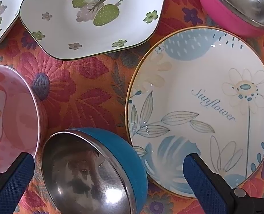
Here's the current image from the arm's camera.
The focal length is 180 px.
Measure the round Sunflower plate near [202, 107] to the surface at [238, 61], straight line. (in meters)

Just about 0.084 meters.

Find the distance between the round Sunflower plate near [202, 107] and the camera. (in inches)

Estimated at 8.3 inches.

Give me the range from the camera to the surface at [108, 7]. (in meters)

I'd estimate 0.214 meters.

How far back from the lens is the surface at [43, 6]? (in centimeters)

I'd estimate 20.2 centimeters.

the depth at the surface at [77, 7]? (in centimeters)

Its depth is about 21.4 centimeters.

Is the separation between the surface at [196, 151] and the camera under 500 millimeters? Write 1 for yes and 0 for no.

1

